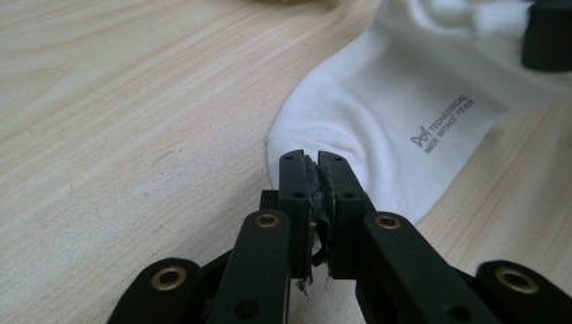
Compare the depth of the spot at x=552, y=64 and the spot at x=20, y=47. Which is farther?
the spot at x=20, y=47
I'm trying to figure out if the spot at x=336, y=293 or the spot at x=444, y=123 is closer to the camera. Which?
the spot at x=336, y=293
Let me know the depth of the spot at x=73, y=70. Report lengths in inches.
4.8 inches
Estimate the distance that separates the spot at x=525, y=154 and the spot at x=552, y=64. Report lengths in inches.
3.0 inches
